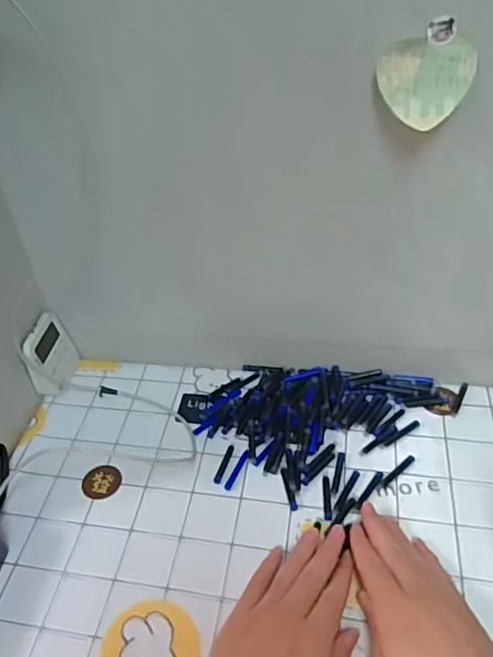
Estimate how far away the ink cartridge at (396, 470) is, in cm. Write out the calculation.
Endpoints: (381, 487), (414, 456)
True size ~ 4.3 cm
Apparent size = sqrt((414 - 381)**2 + (487 - 456)**2) = 45 px
Focal length ~ 580 px
Depth = focal length * true size / apparent size = 580 * 4.3 / 45 = 55.4 cm
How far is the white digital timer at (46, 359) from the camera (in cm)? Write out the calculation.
Endpoints: (33, 326), (66, 388)
True size ~ 8.2 cm
Apparent size = sqrt((66 - 33)**2 + (388 - 326)**2) = 70 px
Depth = focal length * true size / apparent size = 580 * 8.2 / 70 = 67.9 cm
